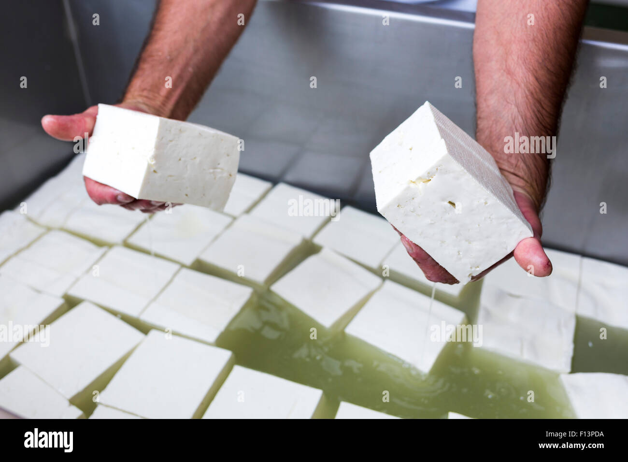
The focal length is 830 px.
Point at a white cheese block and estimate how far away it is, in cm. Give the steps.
Position in the image: (446, 194)
Endpoints: (394, 129), (498, 260)
Size in pixels = sqrt((498 - 394)^2 + (260 - 129)^2) = 167 px
Actual size ≈ 15.0 cm
Distance from the camera = focal length * actual size / size in pixels = 830 * 15.0 / 167 = 74.6 cm
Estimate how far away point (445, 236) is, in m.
0.765
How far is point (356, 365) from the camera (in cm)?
95.2
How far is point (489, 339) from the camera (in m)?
0.964
